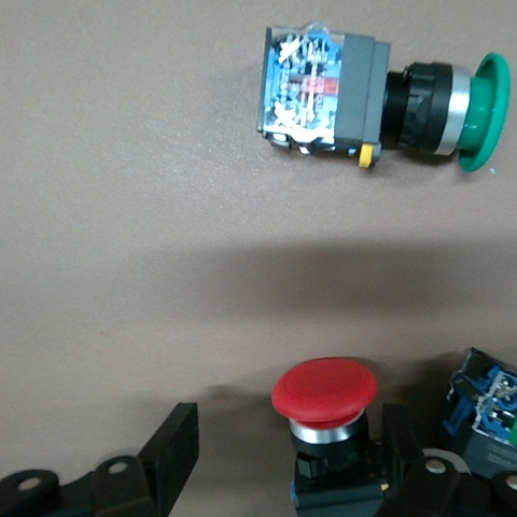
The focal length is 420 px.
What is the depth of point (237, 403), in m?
0.176
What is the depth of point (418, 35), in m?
0.158
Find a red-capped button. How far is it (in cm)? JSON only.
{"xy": [320, 393], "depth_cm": 15.4}
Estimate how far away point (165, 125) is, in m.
0.160
